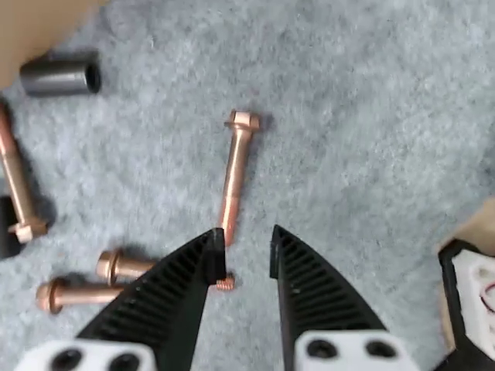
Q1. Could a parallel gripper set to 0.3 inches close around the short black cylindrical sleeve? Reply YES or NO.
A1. NO

